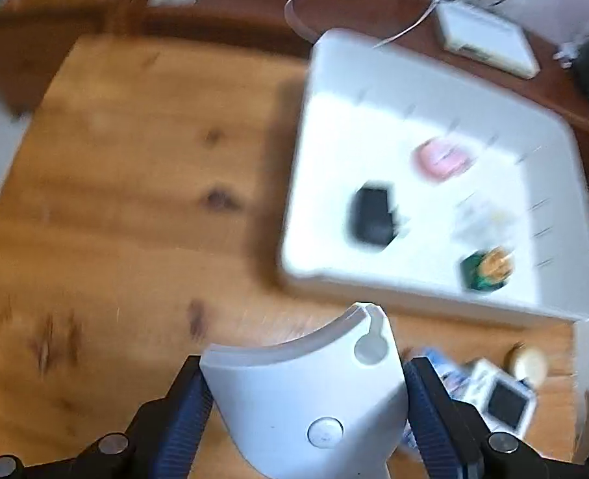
camera-to-spot at (245, 415) distance (meters) = 0.099
the round wooden table near (149, 192) z-depth (meters) = 0.346
extra camera distance the spot at (401, 164) compared to the spot at (287, 420) (meters) = 0.307
